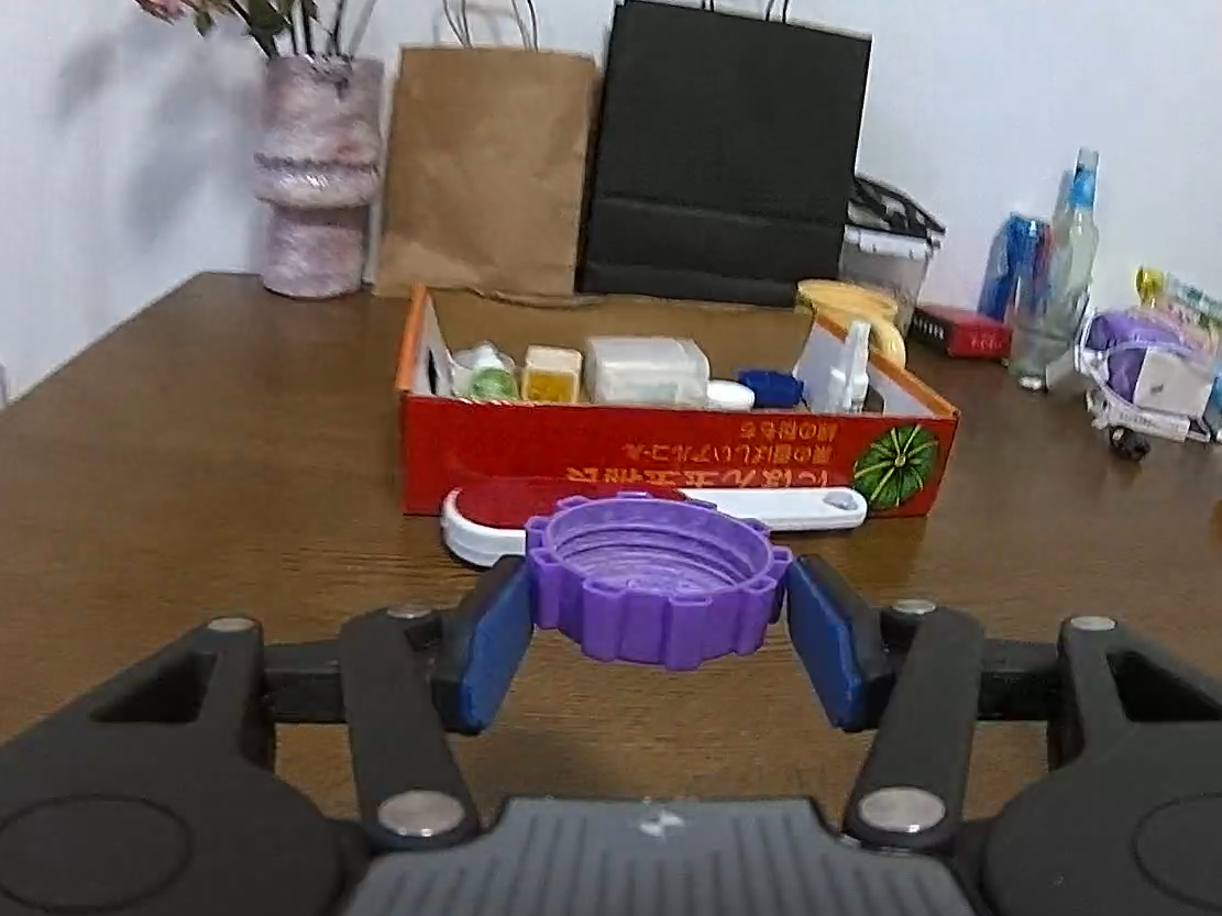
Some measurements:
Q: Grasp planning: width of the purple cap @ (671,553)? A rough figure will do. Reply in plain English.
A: Measured across, the purple cap @ (671,553) comes to 4cm.
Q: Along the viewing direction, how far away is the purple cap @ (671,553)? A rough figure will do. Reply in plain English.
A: The camera sees the purple cap @ (671,553) at a depth of 16cm.
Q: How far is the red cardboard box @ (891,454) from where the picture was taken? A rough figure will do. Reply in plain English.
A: The image puts the red cardboard box @ (891,454) at a depth of 48cm.
